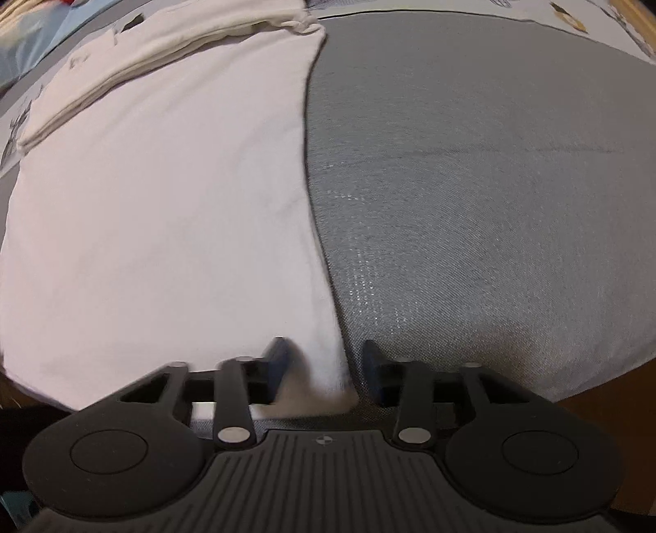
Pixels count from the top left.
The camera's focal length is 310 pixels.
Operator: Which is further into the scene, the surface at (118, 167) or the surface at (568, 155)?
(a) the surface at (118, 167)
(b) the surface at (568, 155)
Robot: a
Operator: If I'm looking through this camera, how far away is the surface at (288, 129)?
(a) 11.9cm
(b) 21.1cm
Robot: b
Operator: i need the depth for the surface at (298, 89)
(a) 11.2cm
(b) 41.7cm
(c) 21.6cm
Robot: c
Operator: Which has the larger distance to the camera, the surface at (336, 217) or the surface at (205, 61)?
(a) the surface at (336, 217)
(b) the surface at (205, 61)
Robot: b
